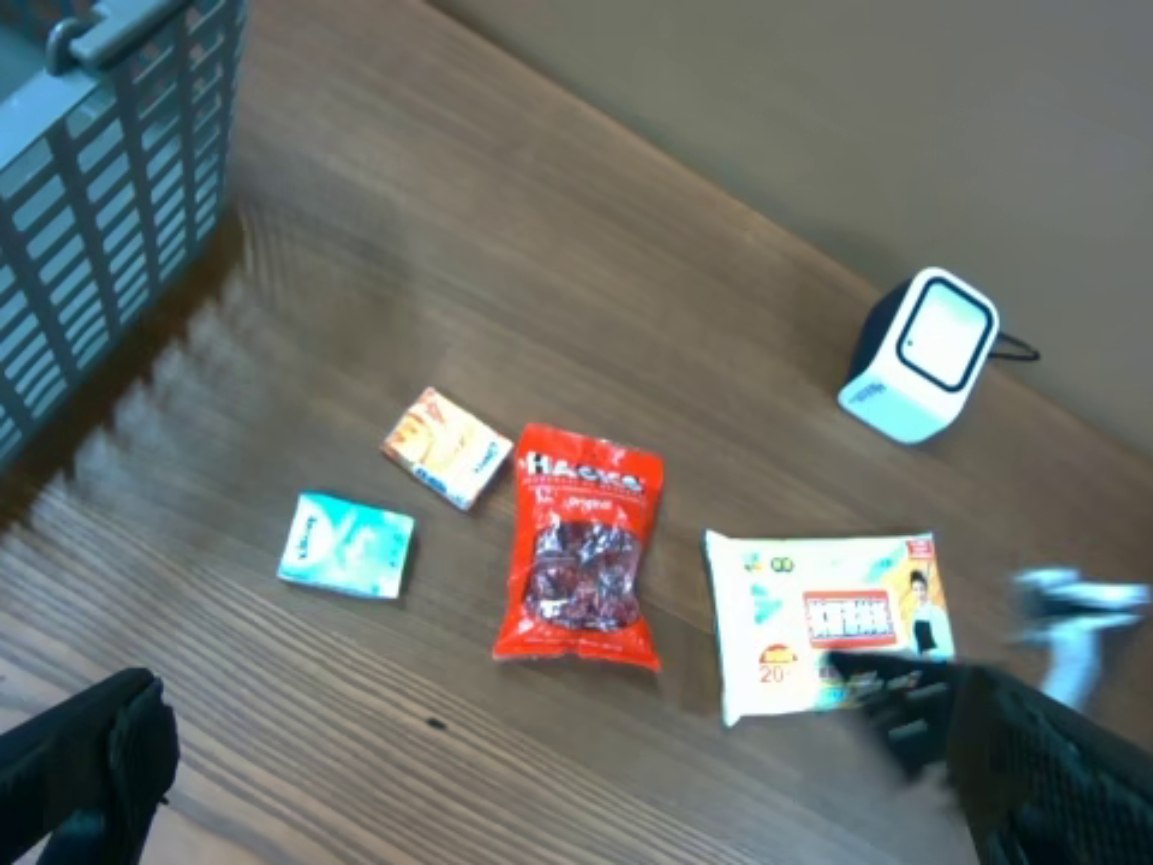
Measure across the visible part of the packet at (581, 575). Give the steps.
Actual span: about 15.3 cm
Opposite edges: (576, 654), (590, 438)
Span in the image = sqrt((590 - 576)^2 + (654 - 438)^2) = 216 px
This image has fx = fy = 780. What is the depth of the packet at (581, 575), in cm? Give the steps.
Depth = focal length * actual span / span in the image = 780 * 15.3 / 216 = 55.2 cm
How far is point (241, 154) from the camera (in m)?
0.580
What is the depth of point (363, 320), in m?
0.567
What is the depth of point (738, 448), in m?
0.631
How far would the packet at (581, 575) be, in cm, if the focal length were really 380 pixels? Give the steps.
Depth = focal length * actual span / span in the image = 380 * 15.3 / 216 = 26.9 cm
